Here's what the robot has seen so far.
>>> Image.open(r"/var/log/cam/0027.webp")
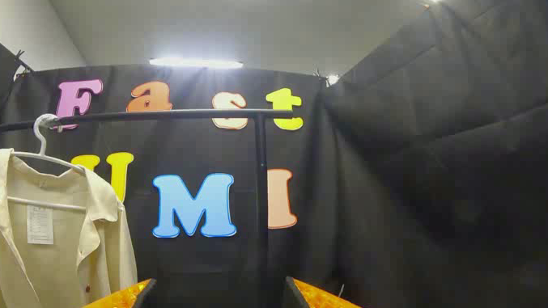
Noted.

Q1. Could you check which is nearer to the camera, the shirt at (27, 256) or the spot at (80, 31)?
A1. shirt at (27, 256)

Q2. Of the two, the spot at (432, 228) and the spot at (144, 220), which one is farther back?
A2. spot at (144, 220)

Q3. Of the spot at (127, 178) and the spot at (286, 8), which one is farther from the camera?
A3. spot at (286, 8)

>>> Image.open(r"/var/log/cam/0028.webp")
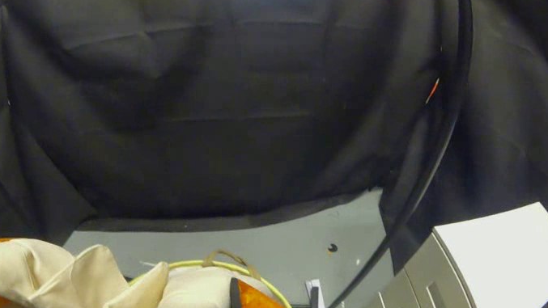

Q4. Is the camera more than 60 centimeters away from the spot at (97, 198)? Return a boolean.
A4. True

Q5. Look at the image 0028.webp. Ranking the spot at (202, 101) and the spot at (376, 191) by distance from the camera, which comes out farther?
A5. spot at (376, 191)

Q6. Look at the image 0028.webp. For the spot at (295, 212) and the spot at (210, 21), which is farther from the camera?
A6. spot at (295, 212)

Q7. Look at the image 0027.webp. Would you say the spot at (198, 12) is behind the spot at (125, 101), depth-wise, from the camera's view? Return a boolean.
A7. True

